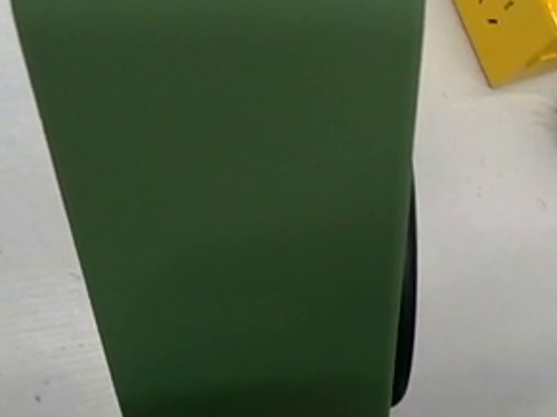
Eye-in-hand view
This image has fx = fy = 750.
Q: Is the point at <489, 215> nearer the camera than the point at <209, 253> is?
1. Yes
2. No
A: 2
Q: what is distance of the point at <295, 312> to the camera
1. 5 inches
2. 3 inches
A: 2
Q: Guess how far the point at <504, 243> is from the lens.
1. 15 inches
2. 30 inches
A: 1
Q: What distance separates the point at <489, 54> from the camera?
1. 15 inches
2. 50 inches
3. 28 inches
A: 1
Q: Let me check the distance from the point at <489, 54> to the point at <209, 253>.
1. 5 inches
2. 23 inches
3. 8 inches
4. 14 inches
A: 4
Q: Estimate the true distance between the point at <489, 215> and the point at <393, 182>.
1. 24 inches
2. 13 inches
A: 2
